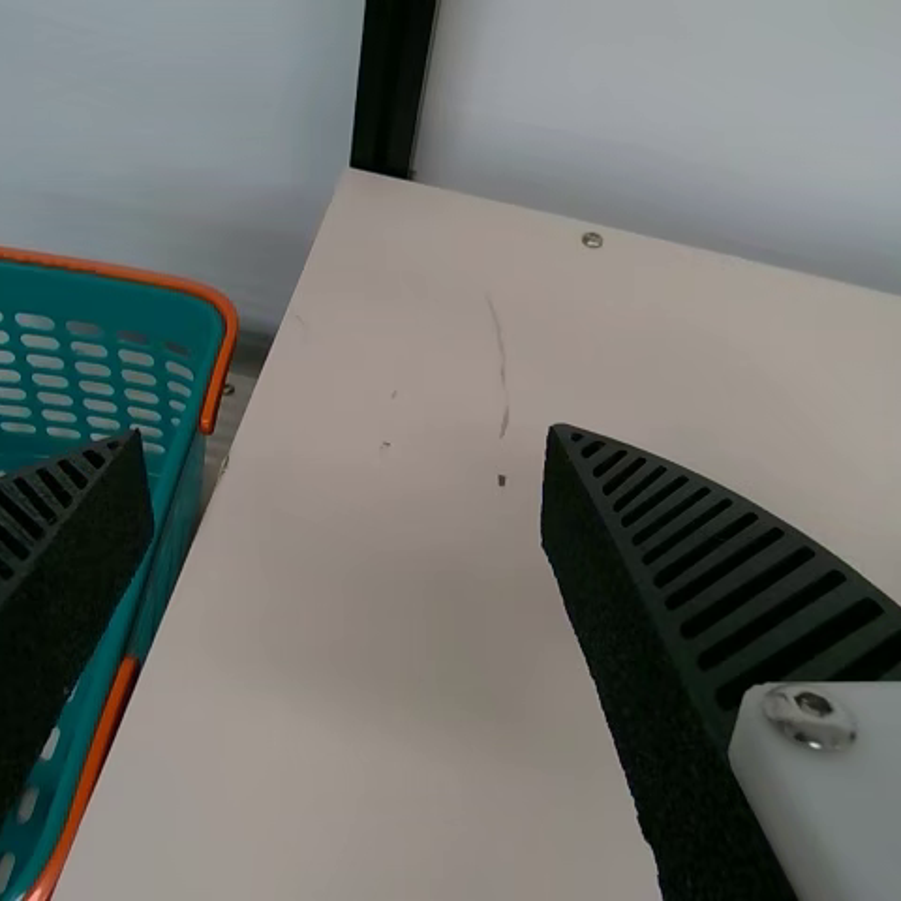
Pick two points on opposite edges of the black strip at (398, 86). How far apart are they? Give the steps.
True size: about 4.1 cm
Edges: (359, 80), (424, 90)
Size in pixels = sqrt((424 - 359)^2 + (90 - 80)^2) = 66 px
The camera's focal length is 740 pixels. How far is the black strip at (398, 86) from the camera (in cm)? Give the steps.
Distance = focal length * true size / size in pixels = 740 * 4.1 / 66 = 46.0 cm
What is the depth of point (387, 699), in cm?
28.7
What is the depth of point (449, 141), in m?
0.51
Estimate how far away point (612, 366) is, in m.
0.41
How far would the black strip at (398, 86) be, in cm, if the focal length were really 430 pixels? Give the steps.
Distance = focal length * true size / size in pixels = 430 * 4.1 / 66 = 26.7 cm
